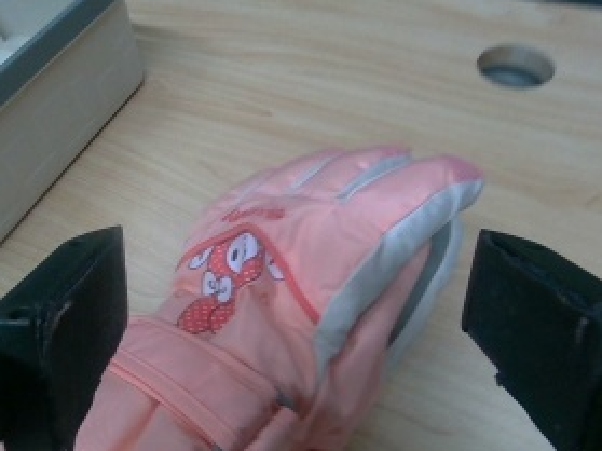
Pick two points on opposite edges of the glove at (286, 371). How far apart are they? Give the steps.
Real span: about 8.8 cm
Opposite edges: (176, 275), (353, 430)
Span in pixels = sqrt((353 - 176)^2 + (430 - 275)^2) = 235 px
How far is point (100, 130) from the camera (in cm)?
33.7
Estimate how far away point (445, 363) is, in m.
0.218
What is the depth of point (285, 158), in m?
0.304
